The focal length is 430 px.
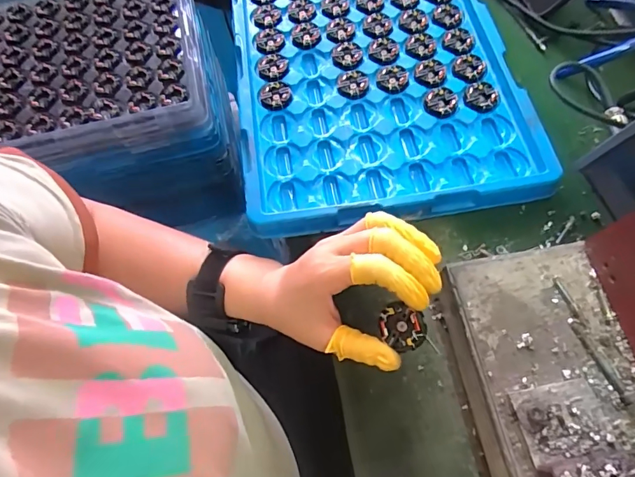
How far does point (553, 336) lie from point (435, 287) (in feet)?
0.279

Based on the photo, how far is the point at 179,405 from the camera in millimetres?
263

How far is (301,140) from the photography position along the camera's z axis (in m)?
0.408

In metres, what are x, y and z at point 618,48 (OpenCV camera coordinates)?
(0.295, -0.187, 0.416)

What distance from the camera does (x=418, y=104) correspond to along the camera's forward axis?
1.371 feet

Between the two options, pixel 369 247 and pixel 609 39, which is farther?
pixel 609 39

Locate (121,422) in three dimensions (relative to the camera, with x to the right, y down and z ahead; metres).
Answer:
(-0.103, 0.095, 0.236)

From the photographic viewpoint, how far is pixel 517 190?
1.220 ft

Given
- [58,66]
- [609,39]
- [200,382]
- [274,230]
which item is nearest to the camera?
[200,382]

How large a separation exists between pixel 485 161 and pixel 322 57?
0.652ft

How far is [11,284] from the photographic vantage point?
8.74 inches

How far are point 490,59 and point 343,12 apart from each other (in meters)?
0.168

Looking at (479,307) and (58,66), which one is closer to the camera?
(479,307)

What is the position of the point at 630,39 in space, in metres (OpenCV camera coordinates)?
(0.305, -0.194, 0.412)

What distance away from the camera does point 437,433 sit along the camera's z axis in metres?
0.323

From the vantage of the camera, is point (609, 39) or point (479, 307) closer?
point (479, 307)

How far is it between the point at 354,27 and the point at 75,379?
41.6cm

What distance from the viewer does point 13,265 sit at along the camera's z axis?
0.737 feet

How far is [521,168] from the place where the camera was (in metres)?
0.385

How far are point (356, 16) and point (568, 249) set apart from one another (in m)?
0.325

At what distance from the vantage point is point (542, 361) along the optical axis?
29.1cm

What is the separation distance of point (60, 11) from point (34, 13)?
0.038 m

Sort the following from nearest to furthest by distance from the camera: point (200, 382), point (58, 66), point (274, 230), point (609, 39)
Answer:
point (200, 382)
point (274, 230)
point (609, 39)
point (58, 66)
